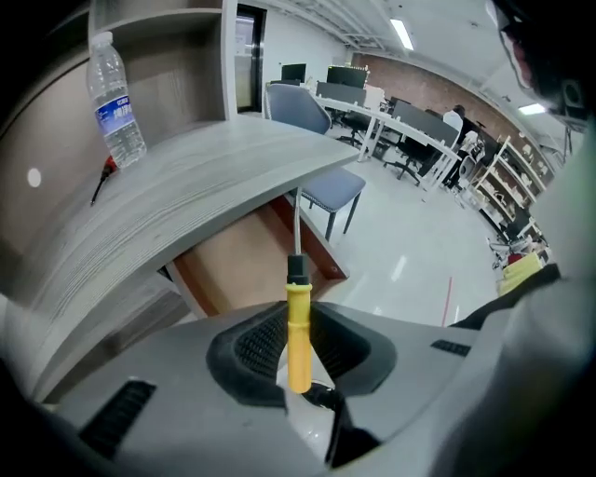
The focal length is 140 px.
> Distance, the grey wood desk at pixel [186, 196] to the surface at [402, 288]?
They're about 121.3 cm apart.
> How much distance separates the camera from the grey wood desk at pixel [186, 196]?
I'd estimate 9.5 cm.
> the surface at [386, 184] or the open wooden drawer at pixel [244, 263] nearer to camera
That would be the open wooden drawer at pixel [244, 263].
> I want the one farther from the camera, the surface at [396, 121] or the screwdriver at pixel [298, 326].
Looks like the surface at [396, 121].
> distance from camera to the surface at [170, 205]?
8.8 cm or so.
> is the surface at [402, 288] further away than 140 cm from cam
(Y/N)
N.
